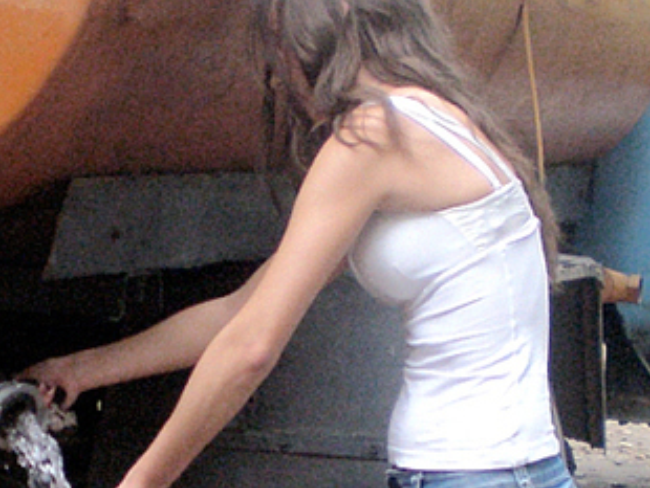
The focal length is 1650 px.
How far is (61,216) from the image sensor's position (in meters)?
2.42

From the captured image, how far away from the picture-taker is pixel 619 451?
346 inches

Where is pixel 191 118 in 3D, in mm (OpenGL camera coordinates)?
(-208, 196, -2583)

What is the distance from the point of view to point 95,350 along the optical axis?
2.74 metres

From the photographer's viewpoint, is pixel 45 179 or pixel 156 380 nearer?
pixel 45 179

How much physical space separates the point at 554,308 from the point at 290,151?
1.33 meters

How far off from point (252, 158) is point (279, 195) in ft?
0.51

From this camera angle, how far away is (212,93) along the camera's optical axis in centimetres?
259

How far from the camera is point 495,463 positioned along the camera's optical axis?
2.34 metres

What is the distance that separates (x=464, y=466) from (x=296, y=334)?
763 millimetres

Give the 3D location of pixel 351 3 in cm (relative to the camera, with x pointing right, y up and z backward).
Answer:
(3, 33, -231)

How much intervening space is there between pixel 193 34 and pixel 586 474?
6.05 metres

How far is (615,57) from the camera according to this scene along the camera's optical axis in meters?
4.37

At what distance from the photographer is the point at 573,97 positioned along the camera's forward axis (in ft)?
13.8

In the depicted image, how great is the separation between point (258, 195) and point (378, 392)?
1.37ft

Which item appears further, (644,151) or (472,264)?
(644,151)

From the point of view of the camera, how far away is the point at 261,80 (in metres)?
2.67

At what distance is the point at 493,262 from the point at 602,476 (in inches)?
233

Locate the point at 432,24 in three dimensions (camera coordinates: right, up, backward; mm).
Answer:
(154, 317, -2446)

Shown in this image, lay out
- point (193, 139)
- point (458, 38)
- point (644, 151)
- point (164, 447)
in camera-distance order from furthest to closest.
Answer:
point (644, 151), point (458, 38), point (193, 139), point (164, 447)

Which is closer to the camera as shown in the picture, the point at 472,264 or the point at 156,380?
the point at 472,264

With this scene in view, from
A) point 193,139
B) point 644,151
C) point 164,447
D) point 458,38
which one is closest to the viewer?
point 164,447

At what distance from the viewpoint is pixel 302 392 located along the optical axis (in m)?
3.01
